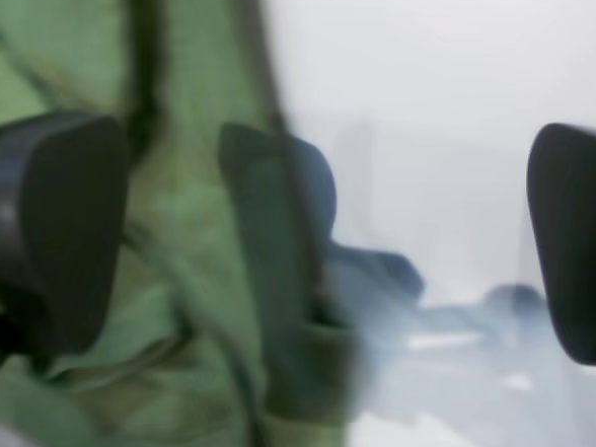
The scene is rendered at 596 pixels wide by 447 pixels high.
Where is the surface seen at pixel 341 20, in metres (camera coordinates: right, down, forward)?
(0.009, -0.043, 0.115)

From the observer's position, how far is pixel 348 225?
0.134 meters

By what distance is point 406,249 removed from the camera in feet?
0.422

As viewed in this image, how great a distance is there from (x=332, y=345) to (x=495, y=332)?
1.45 inches

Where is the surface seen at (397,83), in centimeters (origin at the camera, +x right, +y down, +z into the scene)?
(2.1, -2.9, 11.4)

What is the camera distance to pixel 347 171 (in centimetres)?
12.9

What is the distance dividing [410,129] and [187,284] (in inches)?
2.61

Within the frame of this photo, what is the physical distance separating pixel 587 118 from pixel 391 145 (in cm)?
3.9

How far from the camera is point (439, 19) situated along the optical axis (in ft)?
0.342

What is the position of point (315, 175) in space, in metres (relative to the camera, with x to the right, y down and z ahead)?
(0.004, -0.011, 0.127)

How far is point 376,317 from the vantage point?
0.453ft

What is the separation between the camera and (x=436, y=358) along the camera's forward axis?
0.136 meters

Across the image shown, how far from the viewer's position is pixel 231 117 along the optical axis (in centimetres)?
11.8

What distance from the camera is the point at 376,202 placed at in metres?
0.128

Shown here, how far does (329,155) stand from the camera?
130 millimetres

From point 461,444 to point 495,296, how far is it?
45mm

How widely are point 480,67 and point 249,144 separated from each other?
49mm
